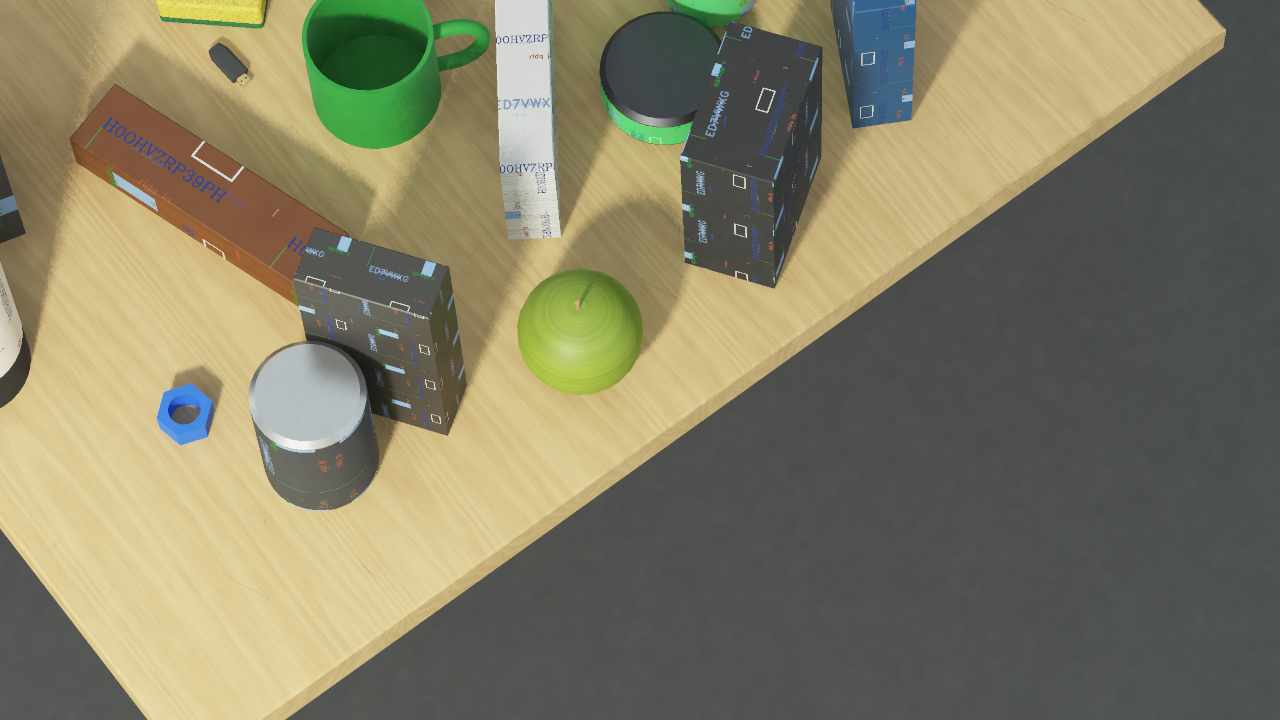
is the can at (657,75) over 0.12 m wide

No.

